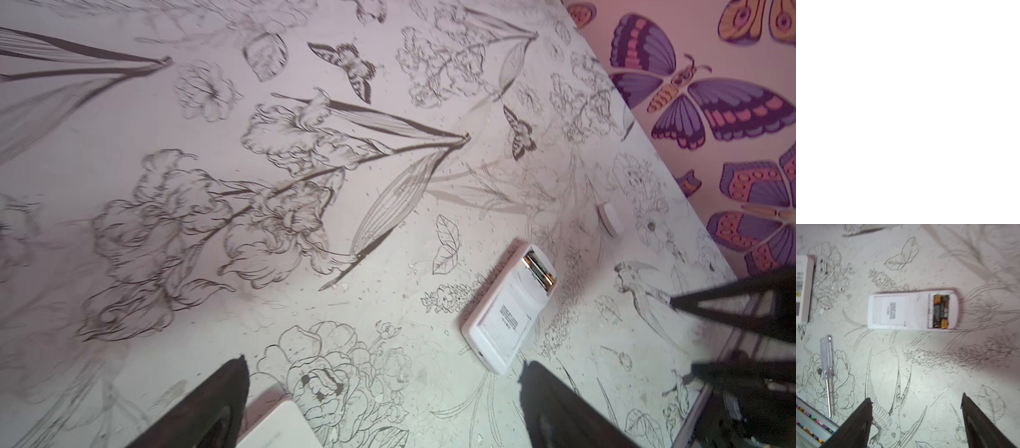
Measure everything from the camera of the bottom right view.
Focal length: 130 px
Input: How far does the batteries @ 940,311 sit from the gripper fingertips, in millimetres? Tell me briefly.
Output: Measured at the fingertips, my distance to the batteries @ 940,311 is 123 millimetres.
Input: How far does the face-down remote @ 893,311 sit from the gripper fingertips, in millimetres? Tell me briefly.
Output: Measured at the fingertips, my distance to the face-down remote @ 893,311 is 138 millimetres.
